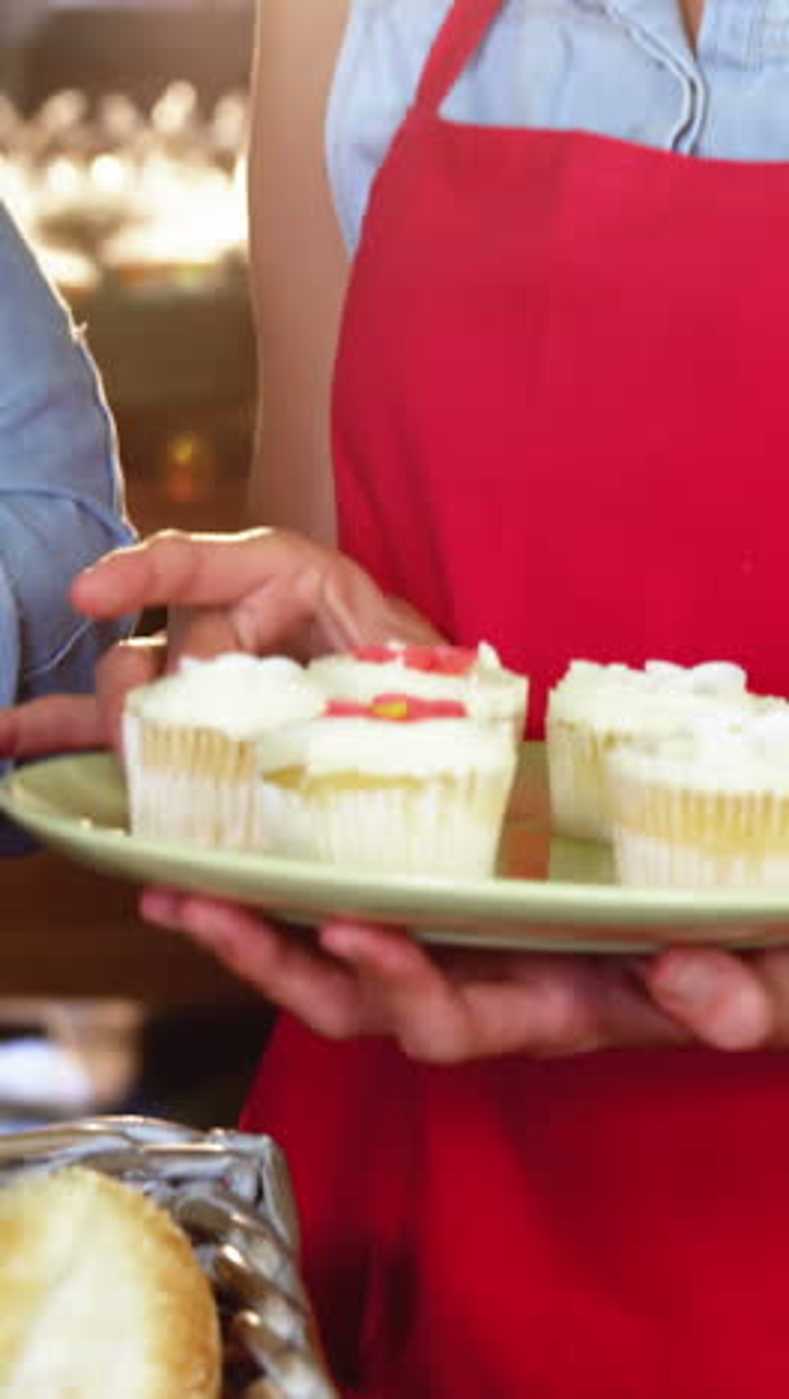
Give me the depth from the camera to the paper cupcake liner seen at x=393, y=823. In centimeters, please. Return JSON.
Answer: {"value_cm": 92.5}
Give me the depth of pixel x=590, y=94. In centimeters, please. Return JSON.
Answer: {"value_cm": 111.4}
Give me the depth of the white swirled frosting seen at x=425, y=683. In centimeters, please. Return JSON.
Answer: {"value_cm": 98.6}
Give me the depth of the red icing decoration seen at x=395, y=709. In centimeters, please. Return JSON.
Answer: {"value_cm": 92.9}
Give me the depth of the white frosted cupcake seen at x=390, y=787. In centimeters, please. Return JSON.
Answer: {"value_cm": 91.8}
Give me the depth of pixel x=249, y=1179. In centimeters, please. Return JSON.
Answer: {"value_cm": 88.2}
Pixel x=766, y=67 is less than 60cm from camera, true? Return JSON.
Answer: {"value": false}
